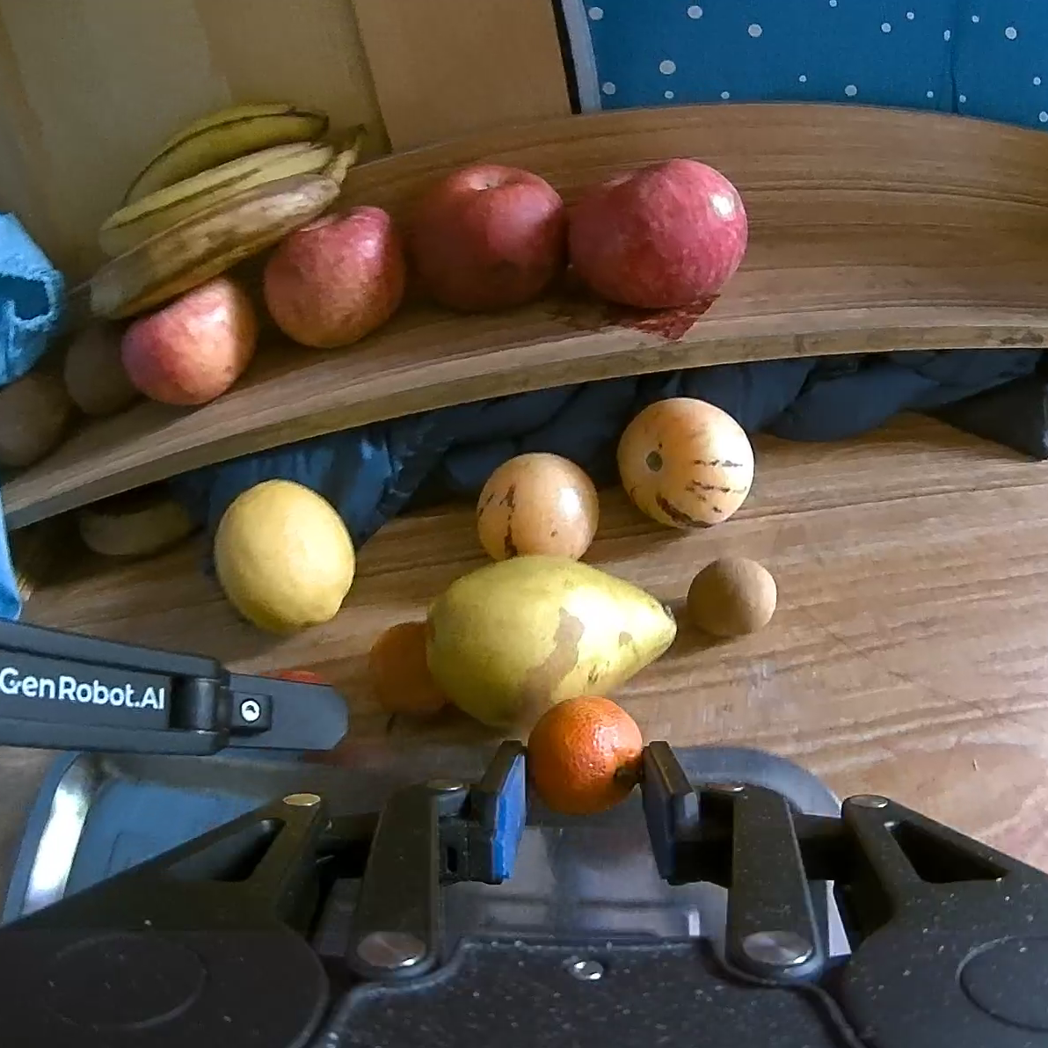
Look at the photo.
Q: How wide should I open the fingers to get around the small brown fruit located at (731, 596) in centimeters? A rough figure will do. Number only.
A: 3
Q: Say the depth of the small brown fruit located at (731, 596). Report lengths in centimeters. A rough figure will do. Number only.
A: 21
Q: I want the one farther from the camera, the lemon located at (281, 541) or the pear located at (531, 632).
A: lemon
